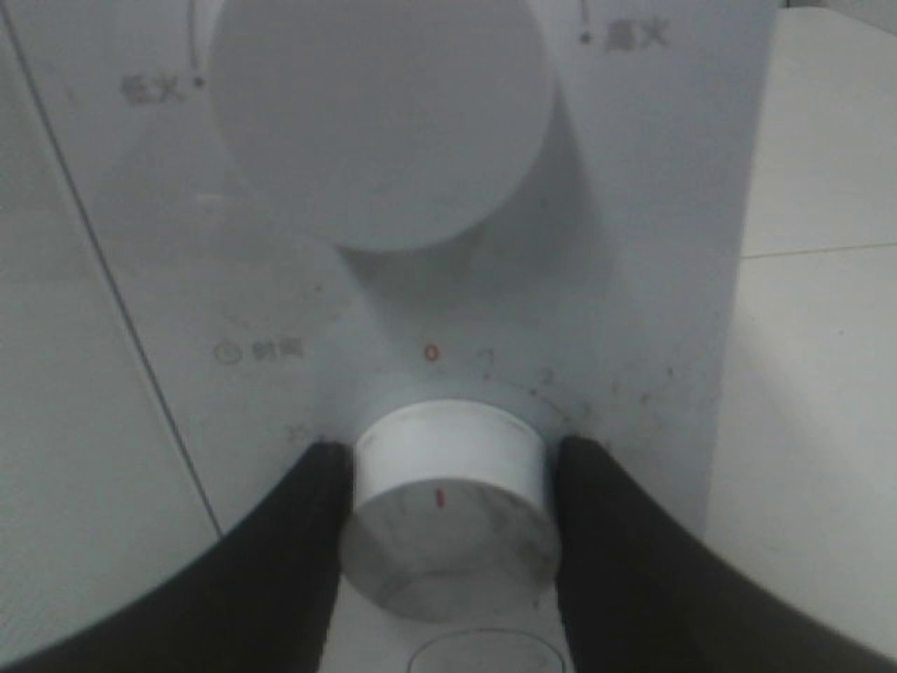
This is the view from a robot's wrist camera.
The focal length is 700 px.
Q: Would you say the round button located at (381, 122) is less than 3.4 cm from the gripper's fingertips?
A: nope
